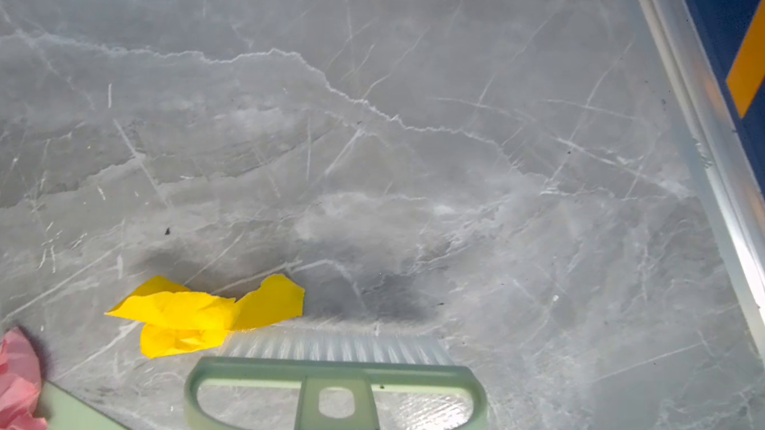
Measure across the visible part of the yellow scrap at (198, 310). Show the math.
Real size: about 8.6 cm
Edges: (134, 320), (304, 294)
Size in pixels = sqrt((304 - 134)^2 + (320 - 294)^2) = 172 px
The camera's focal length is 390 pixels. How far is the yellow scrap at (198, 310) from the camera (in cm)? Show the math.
Distance = focal length * real size / size in pixels = 390 * 8.6 / 172 = 19.5 cm
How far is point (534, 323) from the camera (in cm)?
20.7
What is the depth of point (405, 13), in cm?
20.7
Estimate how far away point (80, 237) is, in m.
0.200
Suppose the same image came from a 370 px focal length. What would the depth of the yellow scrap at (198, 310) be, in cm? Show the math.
Distance = focal length * real size / size in pixels = 370 * 8.6 / 172 = 18.5 cm
